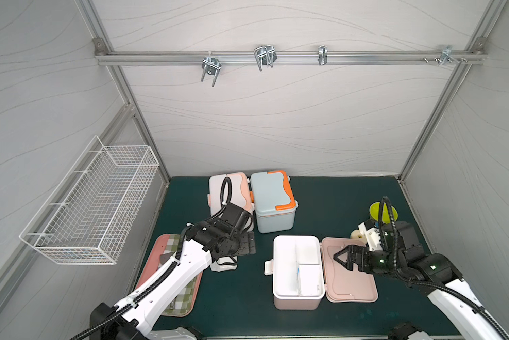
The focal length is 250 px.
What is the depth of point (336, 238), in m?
0.908
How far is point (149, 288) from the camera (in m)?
0.434
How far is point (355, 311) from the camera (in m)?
0.843
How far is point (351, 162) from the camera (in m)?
1.206
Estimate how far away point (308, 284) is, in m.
0.785
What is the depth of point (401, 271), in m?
0.545
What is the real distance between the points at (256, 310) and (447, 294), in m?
0.574
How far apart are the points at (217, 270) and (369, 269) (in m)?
0.545
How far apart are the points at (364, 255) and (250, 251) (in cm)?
31.3
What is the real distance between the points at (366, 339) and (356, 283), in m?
0.169
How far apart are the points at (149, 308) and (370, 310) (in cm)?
70.6
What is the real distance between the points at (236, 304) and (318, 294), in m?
0.287
